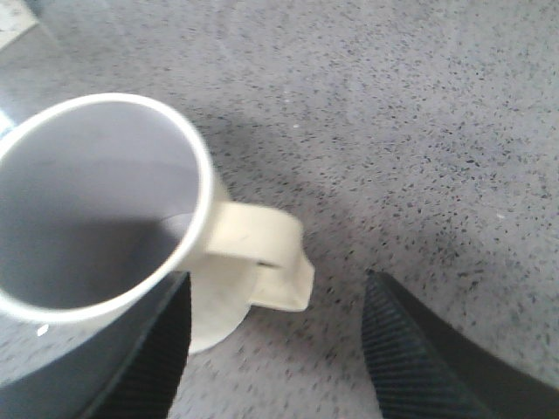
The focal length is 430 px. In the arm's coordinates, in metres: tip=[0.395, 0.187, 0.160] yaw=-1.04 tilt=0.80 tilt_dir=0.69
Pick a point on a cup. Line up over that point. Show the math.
Cup: pixel (115, 201)
Where the gripper would land: (322, 351)
Offset right in the image ≈ -0.087 m
Offset up in the image ≈ 0.065 m
Image right, in the arm's axes = (cos(yaw), sin(yaw)) = (cos(-1.04), sin(-1.04)) = (0.506, -0.862)
Image up, in the arm's axes = (-sin(yaw), cos(yaw)) = (0.862, 0.506)
Move = offset right × image right + offset up × image up = -0.087 × (0.506, -0.862) + 0.065 × (0.862, 0.506) = (0.012, 0.108) m
Target = tip + move = (0.395, 0.187) + (0.012, 0.108) = (0.407, 0.295) m
Length of the move = √(0.012² + 0.108²) = 0.109 m
Lined up before moving (within 0.02 m)? 0.109 ≥ 0.02, so no
